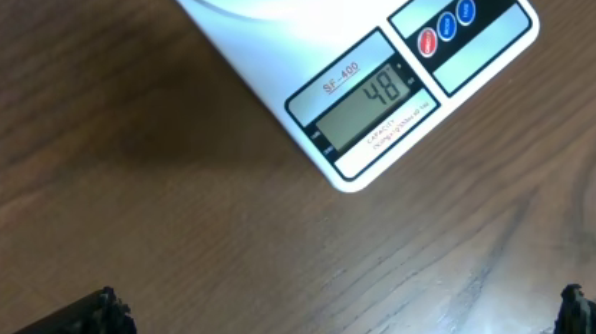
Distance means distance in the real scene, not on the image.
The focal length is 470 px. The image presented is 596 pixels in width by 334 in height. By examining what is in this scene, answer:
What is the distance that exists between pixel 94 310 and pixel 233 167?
0.176 meters

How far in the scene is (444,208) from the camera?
260 millimetres

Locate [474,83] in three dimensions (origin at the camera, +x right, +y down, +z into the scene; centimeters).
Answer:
(9.9, -4.7, 25.1)

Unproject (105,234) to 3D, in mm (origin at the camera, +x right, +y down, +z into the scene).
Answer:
(-104, 37, 266)

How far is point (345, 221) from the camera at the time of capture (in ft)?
0.859

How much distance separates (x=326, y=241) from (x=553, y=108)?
156 mm

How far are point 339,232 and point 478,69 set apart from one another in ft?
0.395

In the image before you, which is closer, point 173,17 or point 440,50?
point 440,50

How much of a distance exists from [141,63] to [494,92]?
20.4cm

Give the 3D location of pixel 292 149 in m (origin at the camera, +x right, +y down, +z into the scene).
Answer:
(-0.002, -0.010, 0.266)

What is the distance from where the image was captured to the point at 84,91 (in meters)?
0.273

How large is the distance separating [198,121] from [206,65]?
0.032 m

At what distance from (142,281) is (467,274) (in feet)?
0.588

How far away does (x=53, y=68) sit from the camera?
27.5cm

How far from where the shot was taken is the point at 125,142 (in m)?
0.270

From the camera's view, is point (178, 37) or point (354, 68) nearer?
point (354, 68)

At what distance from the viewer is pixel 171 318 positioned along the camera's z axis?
0.857 ft

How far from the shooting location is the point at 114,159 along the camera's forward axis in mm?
269

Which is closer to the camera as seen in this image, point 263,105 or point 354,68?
point 354,68

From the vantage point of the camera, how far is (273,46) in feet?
0.814

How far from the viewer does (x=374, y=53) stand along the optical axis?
24.8 cm
